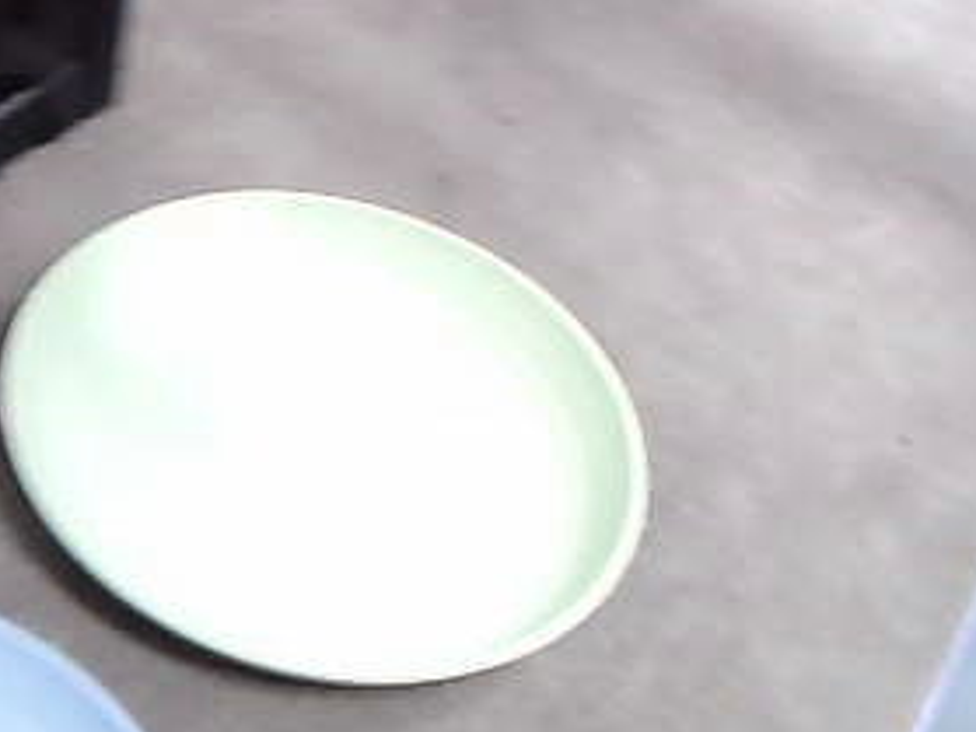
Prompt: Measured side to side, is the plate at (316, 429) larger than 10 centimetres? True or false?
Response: true

